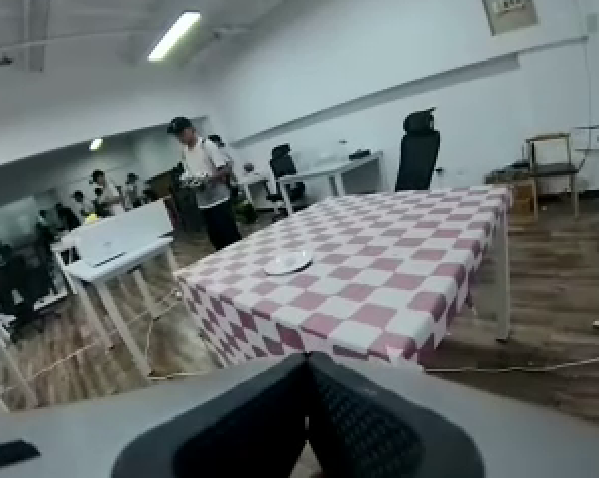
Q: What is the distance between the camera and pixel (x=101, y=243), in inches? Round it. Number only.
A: 69
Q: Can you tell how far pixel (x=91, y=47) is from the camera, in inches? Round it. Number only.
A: 140
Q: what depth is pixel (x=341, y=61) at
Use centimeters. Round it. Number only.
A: 325
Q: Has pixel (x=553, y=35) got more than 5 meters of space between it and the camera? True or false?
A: false
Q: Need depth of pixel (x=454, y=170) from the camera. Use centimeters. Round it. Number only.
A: 303
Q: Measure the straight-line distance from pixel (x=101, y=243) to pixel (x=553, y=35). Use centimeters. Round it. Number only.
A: 389
